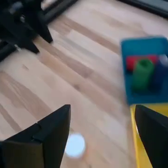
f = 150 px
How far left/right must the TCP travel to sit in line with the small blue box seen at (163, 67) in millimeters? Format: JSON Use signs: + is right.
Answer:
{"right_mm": 149}
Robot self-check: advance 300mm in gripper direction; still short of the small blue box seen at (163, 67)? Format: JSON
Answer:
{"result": false}
